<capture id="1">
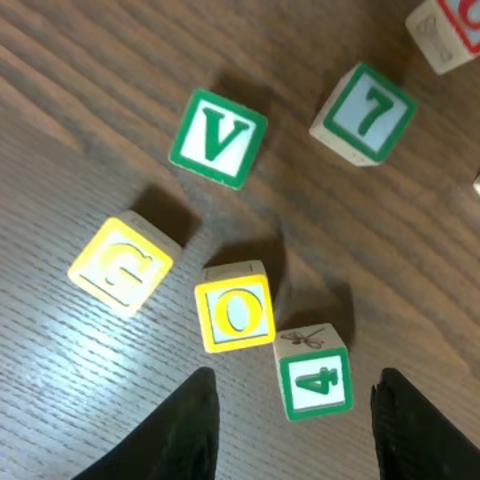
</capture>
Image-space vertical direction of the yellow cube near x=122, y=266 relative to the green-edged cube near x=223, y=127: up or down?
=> Down.
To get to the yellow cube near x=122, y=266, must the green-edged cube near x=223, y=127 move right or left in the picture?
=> Left.
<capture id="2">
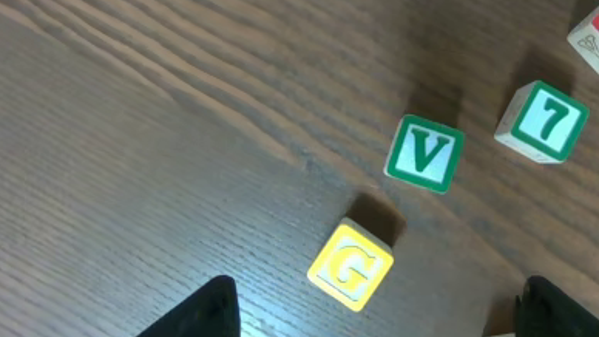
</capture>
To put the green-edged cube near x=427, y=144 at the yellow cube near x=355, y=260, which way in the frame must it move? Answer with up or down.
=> Down.
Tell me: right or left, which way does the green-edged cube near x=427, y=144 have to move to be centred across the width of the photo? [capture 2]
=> Left.
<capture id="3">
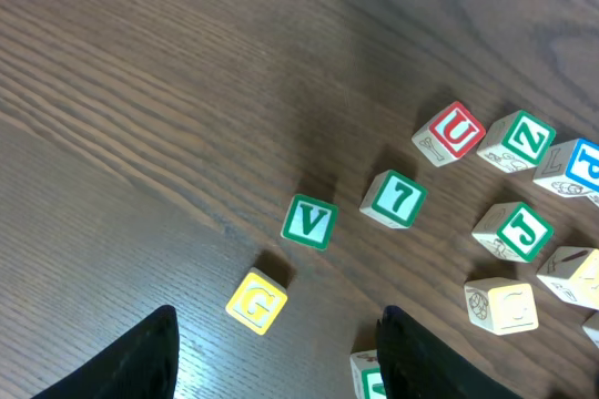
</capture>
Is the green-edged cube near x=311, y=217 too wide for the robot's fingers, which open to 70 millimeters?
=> No.
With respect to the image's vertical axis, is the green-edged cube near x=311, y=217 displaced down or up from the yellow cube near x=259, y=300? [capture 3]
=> Up.
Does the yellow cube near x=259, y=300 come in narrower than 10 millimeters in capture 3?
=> No.
